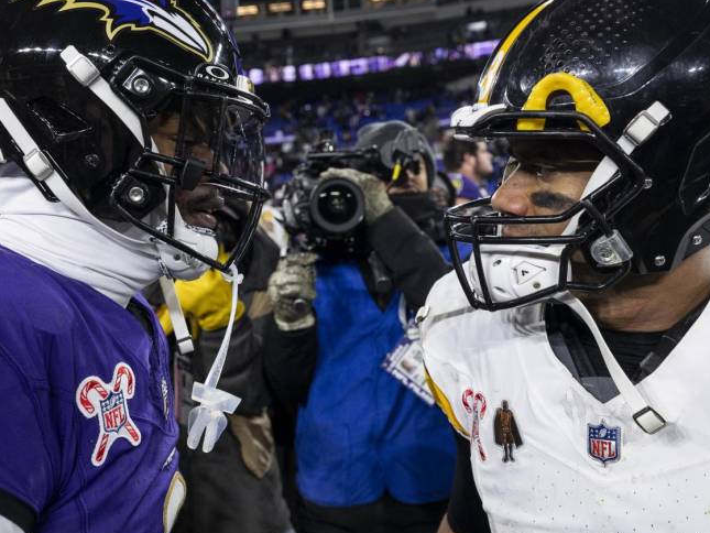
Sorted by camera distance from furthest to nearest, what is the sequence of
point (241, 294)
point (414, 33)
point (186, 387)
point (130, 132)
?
point (414, 33), point (241, 294), point (186, 387), point (130, 132)

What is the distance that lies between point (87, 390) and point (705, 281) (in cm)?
113

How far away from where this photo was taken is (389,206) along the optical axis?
8.69 feet

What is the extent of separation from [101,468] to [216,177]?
56 centimetres

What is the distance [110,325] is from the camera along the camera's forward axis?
4.38 feet

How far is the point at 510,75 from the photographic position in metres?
1.44

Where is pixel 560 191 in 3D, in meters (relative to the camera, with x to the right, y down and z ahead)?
(0.37, -0.14, 1.41)

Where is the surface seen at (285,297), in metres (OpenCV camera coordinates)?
(-0.23, 0.10, 2.49)

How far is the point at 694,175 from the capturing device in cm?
142

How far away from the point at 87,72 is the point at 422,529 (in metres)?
1.91

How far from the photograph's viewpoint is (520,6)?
3458 cm

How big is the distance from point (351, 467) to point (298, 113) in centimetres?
3413

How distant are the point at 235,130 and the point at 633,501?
3.35ft

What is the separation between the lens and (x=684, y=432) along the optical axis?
50.7 inches

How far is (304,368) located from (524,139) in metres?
1.48

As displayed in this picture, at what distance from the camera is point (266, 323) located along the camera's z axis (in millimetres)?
2689

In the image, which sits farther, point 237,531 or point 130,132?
point 237,531

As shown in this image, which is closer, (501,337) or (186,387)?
(501,337)

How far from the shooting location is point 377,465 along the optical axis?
8.63 feet

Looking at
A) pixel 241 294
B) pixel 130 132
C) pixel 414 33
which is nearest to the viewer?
pixel 130 132

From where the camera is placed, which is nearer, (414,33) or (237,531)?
(237,531)

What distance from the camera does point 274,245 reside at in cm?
294

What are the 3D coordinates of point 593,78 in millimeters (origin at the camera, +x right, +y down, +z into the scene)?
(425, -335, 1387)
